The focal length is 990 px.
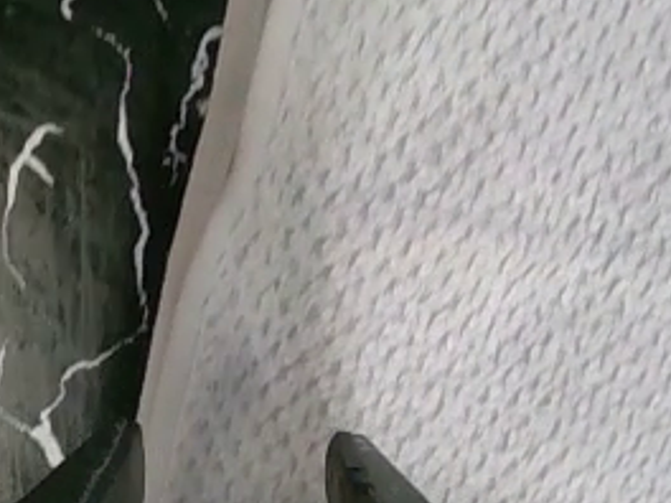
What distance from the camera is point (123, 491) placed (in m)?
0.124

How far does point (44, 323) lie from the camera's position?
6.59 inches

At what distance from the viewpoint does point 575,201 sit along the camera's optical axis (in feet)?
0.555

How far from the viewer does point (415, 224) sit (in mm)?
163

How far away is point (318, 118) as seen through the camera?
0.519 feet

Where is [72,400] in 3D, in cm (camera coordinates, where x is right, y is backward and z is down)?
(-4.6, -17.0, 2.6)

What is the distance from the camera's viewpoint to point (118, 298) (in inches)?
6.64

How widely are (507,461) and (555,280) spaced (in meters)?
0.034

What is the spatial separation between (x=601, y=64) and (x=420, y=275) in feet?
0.145

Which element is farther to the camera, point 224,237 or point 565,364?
point 565,364

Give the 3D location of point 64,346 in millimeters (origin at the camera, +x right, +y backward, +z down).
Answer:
(-47, -169, 17)

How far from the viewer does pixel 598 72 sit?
166 millimetres

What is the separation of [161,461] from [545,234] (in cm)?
7.5

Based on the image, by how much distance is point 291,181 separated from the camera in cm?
15.9

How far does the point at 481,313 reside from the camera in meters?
0.170

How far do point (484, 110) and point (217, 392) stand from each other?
63 mm

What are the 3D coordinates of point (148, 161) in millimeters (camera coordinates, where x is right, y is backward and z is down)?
(-31, -166, -15)

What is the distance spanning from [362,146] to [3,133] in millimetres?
59

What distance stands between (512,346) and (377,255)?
0.032 meters
